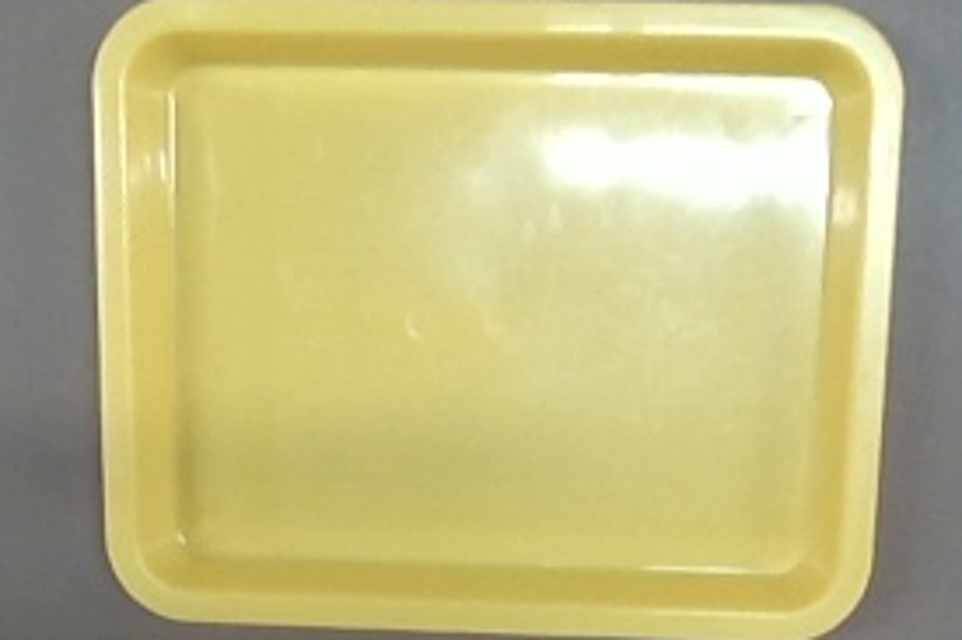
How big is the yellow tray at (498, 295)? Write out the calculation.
Actual span ≈ 33.0 cm
Edge pixels: (104, 307), (888, 325)
Span in pixels = √((888 - 104)² + (325 - 307)²) = 784 px
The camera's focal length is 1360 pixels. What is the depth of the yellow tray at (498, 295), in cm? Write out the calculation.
Depth = focal length · actual span / span in pixels = 1360 · 33.0 / 784 = 57.2 cm
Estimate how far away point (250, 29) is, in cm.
55.7
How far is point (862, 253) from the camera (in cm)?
55.8
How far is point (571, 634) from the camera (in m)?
0.592
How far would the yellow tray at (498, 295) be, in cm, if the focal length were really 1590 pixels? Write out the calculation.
Depth = focal length · actual span / span in pixels = 1590 · 33.0 / 784 = 66.9 cm
